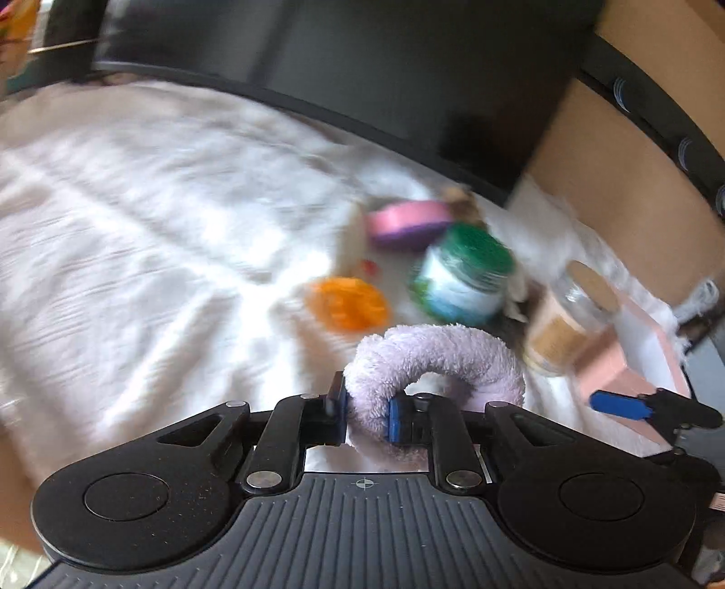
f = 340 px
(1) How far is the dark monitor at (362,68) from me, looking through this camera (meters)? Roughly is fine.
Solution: 0.33
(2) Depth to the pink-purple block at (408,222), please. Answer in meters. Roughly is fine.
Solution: 0.32
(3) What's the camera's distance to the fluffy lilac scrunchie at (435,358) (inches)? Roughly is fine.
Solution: 5
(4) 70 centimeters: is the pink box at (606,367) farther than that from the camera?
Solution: No
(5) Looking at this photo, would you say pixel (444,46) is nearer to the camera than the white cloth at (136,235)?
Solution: No
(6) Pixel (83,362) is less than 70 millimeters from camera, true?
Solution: No
